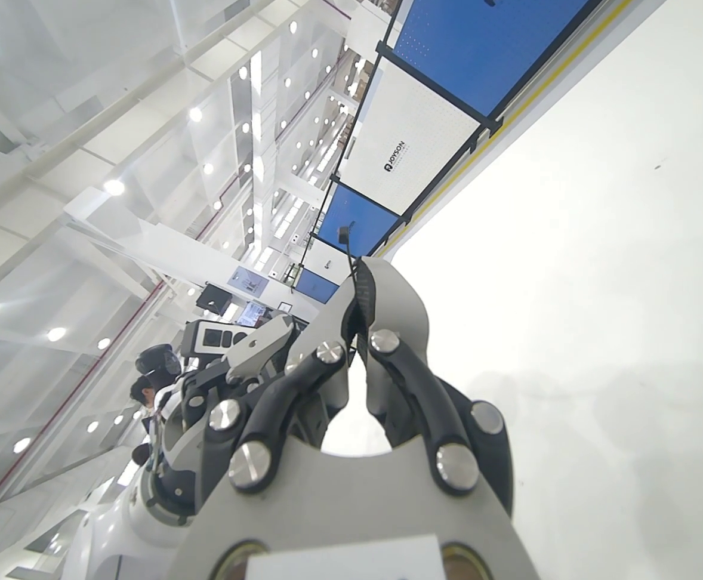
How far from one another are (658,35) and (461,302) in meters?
0.314

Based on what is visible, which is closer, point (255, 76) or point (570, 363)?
point (570, 363)

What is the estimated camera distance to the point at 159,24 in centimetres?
364.5

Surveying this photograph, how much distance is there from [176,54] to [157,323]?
15.639 ft

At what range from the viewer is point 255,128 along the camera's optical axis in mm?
5389

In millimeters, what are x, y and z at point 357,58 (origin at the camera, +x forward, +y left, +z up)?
(6159, -191, 5517)

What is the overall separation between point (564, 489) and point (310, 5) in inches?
313.22

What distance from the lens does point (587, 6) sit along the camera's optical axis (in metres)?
1.422

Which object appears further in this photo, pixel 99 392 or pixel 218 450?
pixel 99 392

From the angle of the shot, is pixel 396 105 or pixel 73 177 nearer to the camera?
pixel 396 105

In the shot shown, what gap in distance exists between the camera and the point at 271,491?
0.060 meters

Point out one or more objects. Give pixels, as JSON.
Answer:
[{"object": "zip tie", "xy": [347, 252]}]

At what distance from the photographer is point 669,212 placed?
160mm

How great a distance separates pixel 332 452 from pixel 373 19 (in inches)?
295.37

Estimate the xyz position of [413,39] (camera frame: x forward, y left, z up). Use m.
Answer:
(1.832, -0.458, 1.803)

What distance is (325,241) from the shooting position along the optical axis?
173.16 inches

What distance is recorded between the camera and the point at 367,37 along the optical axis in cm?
545.7

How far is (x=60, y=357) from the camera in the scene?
455.5 centimetres
